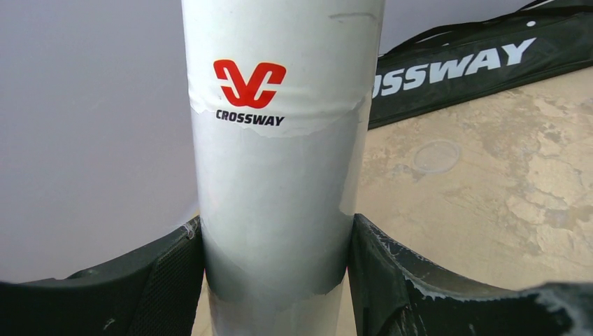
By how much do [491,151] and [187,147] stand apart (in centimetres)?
57.5

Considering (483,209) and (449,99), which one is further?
(449,99)

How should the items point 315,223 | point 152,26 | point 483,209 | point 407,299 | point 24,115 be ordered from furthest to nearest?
point 152,26
point 24,115
point 483,209
point 315,223
point 407,299

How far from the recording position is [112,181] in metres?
0.553

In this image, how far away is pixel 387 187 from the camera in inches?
17.81

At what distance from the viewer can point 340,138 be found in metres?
0.091

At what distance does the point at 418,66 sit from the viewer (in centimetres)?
55.2

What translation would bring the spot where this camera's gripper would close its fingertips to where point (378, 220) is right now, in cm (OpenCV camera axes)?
(11.6, 4.5, 27.1)

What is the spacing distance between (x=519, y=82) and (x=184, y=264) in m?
0.548

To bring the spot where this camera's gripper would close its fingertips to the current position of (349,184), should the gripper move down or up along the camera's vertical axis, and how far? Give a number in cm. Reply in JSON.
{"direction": "up", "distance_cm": 2.0}

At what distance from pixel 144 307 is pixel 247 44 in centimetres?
7.6

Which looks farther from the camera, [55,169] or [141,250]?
[55,169]

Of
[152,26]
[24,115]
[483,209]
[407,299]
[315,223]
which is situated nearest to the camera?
[407,299]

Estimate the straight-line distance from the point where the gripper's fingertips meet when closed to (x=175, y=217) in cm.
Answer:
57.5

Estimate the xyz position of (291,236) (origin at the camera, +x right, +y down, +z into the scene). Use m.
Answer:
(-0.003, 0.021, 0.098)

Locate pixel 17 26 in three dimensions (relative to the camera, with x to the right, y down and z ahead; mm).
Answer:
(-420, -214, 443)

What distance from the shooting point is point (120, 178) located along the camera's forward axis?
563 millimetres

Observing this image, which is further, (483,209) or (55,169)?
(55,169)

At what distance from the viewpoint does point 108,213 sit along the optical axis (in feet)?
1.807

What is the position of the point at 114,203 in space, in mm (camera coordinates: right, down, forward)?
(-349, 61, 557)

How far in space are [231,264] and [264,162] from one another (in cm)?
4.1

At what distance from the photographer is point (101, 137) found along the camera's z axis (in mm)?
533

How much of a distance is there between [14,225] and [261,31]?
583 mm

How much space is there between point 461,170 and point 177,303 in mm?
408

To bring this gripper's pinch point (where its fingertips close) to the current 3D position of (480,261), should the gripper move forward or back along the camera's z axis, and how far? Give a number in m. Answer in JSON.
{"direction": "forward", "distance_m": 0.173}

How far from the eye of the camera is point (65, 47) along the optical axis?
486mm

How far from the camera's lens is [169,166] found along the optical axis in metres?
0.635
